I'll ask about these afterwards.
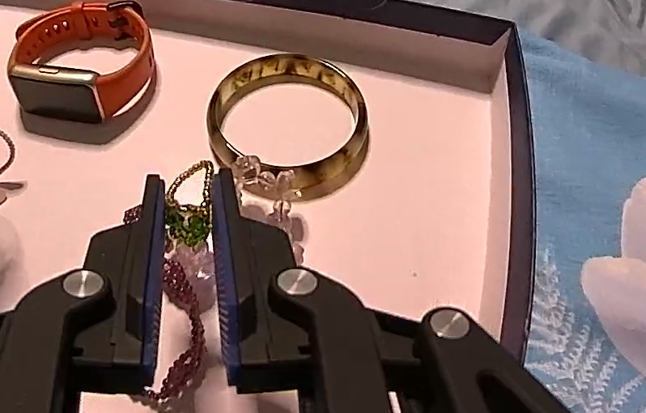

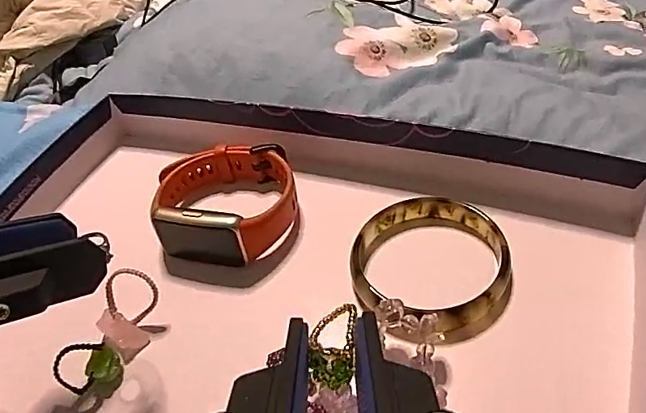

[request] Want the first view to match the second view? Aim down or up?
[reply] up
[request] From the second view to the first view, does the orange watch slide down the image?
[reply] no
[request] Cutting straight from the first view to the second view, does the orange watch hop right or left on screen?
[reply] right
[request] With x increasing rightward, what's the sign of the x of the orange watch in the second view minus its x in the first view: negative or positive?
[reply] positive
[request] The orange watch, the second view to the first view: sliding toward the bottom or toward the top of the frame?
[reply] toward the top
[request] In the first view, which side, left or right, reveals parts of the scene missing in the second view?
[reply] right
